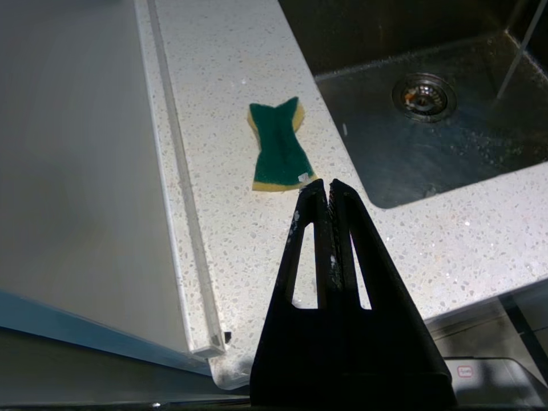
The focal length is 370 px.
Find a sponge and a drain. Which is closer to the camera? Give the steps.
Sponge: pixel (283, 170), depth ≈ 35.4 cm
Drain: pixel (423, 96), depth ≈ 67.0 cm
Compare the depths: 35.4 < 67.0
Closer: sponge
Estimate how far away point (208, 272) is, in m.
0.33
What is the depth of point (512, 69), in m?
0.70
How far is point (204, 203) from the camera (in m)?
0.36
